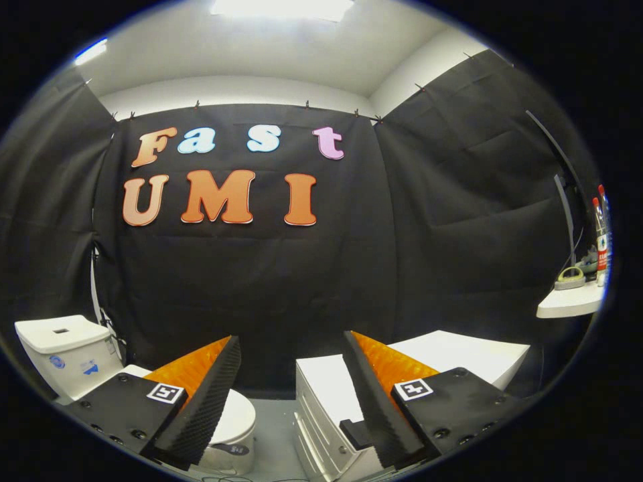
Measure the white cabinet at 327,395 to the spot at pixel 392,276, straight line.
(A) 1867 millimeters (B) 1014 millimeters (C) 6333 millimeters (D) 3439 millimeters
(B) 1014 millimeters
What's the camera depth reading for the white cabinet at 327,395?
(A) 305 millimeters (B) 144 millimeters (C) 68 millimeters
(A) 305 millimeters
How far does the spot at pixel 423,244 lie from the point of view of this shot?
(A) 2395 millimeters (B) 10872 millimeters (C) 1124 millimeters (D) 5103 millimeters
(C) 1124 millimeters
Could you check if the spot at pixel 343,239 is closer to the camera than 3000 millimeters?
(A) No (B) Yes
(B) Yes
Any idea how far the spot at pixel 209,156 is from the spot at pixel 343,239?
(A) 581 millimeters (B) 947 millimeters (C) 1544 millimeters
(B) 947 millimeters
